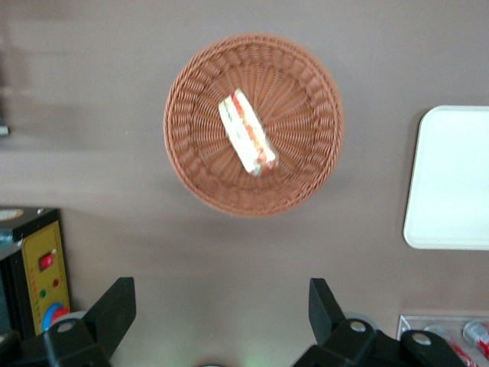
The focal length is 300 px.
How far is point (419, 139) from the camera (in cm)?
52.4
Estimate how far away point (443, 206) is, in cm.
55.6
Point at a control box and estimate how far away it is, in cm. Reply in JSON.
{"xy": [38, 267], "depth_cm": 52.3}
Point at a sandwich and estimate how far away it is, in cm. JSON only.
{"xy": [246, 134], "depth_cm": 44.1}
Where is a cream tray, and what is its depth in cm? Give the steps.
Position in the image: (451, 176)
Endpoints: (445, 105), (445, 249)
Apparent size = 249 − 105 = 144 px
Actual size ≈ 27.3 cm
Depth = focal length × actual size / apparent size = 300 × 27.3 / 144 = 56.9 cm
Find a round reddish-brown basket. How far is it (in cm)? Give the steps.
Position in the image: (184, 160)
Endpoints: (253, 34), (253, 215)
Apparent size = 215 − 34 = 181 px
Actual size ≈ 28.8 cm
Depth = focal length × actual size / apparent size = 300 × 28.8 / 181 = 47.7 cm
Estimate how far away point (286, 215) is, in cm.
57.1
